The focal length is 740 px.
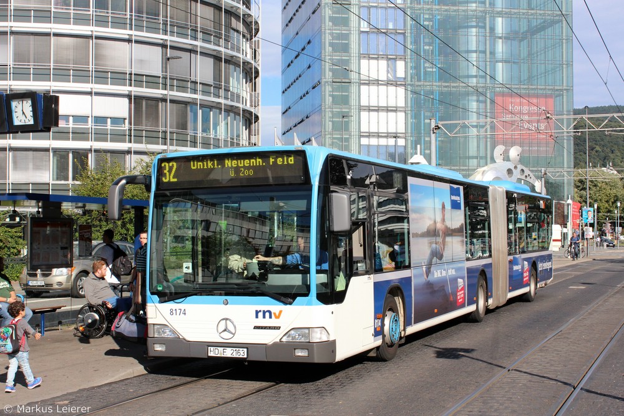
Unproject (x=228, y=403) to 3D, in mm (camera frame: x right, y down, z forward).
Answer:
(-900, 2101, 7891)

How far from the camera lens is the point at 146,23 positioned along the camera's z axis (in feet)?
147

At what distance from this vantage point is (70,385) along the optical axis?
8742 millimetres

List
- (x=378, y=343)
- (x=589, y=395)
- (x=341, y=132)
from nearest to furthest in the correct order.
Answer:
(x=589, y=395) < (x=378, y=343) < (x=341, y=132)

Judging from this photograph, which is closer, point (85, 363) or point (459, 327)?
point (85, 363)

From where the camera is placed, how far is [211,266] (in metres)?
8.96

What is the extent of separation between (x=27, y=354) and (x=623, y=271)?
34618 mm

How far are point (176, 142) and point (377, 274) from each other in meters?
37.0

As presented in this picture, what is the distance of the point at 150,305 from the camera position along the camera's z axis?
9.27 meters

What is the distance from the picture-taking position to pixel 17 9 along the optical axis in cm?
4259

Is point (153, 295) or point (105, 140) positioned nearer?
point (153, 295)

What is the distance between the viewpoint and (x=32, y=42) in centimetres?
4269

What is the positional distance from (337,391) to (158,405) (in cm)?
205

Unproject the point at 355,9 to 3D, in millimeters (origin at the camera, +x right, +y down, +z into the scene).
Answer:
(3860, -17412, 64562)

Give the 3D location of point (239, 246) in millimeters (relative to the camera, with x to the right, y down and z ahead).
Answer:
(-860, 454, 8781)

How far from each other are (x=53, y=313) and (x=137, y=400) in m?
5.96

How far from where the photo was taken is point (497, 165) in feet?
128

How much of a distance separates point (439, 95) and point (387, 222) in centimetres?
5849

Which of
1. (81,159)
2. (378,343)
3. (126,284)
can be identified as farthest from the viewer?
(81,159)

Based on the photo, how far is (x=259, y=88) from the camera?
181ft

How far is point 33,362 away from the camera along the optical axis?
33.1 feet

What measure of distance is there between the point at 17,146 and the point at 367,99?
32531mm

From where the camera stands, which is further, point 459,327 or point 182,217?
point 459,327
